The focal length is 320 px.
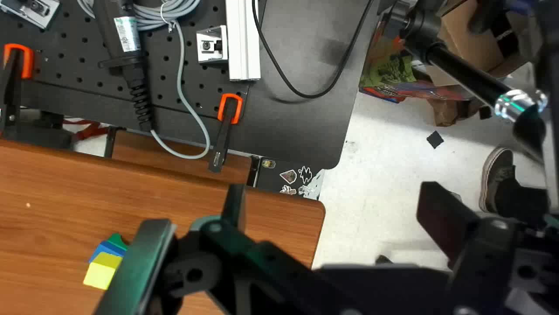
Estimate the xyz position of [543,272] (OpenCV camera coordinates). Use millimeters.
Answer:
(92, 40, 112)

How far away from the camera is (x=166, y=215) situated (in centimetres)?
44.7

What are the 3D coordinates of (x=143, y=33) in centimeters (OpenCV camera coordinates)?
(-17.3, -15.9, 41.1)

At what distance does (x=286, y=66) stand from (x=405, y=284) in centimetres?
38.4

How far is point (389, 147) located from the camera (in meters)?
1.226

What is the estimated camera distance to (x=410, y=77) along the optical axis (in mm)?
863

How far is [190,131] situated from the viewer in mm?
435

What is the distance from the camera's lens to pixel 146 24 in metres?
0.402

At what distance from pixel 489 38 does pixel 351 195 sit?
0.717m

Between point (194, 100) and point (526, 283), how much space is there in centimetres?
39.2

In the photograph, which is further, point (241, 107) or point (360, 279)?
point (241, 107)

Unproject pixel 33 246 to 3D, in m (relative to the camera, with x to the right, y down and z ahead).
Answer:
(-0.332, 0.119, 0.433)

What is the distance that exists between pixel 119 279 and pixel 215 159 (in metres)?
0.322

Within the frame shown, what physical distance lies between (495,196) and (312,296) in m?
1.437

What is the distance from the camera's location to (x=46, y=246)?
435mm

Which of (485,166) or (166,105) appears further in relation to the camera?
(485,166)

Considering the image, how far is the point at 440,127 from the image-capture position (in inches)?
48.66

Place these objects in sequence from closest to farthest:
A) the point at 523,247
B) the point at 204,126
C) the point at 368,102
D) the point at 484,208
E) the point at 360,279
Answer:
the point at 360,279 < the point at 523,247 < the point at 204,126 < the point at 368,102 < the point at 484,208

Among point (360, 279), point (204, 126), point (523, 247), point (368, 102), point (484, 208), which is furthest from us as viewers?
point (484, 208)

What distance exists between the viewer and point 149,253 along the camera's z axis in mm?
97

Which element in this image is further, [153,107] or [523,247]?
[153,107]

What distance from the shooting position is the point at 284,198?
0.465 m

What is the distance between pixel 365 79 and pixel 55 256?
0.978 metres
